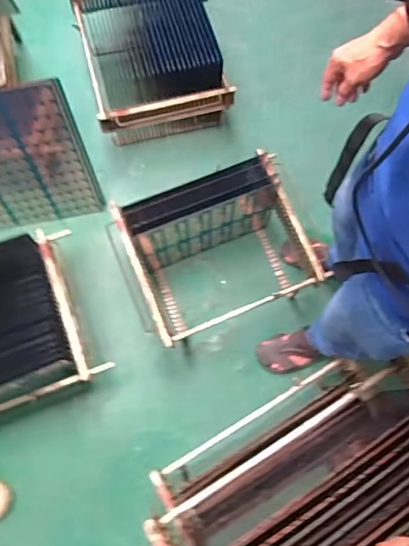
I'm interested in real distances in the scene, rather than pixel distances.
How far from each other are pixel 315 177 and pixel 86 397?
3.272 ft

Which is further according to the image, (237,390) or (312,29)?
(312,29)

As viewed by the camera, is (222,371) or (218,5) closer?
(222,371)

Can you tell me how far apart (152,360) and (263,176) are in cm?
62.7

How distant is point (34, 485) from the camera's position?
4.409ft

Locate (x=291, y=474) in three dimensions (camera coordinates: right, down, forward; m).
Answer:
(0.186, 0.429, 1.037)

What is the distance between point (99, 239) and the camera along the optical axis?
154.2 cm

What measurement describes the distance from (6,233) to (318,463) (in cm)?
115.3

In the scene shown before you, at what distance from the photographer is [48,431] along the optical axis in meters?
1.369

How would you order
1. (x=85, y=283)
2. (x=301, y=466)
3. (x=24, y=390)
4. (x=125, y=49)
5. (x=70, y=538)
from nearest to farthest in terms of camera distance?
1. (x=301, y=466)
2. (x=24, y=390)
3. (x=70, y=538)
4. (x=85, y=283)
5. (x=125, y=49)

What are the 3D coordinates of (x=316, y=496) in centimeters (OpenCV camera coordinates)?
(17.1, 34.0, 74.3)

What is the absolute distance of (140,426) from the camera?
4.516 feet

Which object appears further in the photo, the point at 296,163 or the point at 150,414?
the point at 296,163

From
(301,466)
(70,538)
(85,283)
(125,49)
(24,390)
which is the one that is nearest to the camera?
(301,466)

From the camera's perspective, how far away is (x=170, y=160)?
5.365 feet

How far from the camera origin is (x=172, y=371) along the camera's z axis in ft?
4.650

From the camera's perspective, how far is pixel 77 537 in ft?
4.291

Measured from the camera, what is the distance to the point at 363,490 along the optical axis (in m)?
0.748

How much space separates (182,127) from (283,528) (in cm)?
129.4

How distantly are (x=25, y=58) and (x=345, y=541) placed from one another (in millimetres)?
1778

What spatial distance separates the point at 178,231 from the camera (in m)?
1.255

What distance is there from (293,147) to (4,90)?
0.962m

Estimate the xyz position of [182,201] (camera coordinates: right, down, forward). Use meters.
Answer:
(-0.056, -0.187, 1.226)
